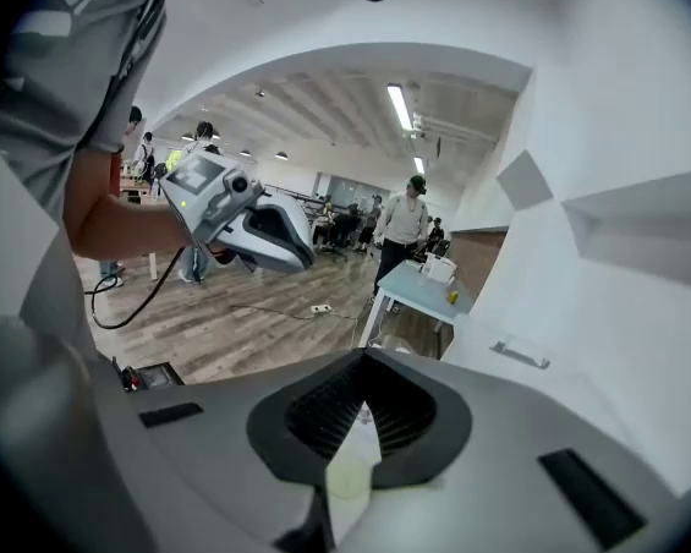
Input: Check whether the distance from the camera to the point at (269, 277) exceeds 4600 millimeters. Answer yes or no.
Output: no
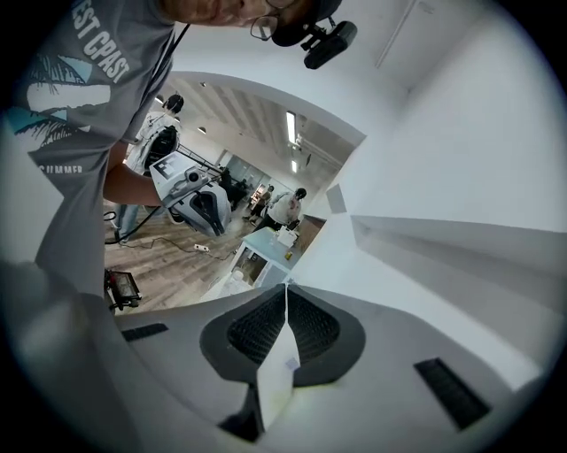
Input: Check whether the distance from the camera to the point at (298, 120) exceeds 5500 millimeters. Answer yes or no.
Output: no
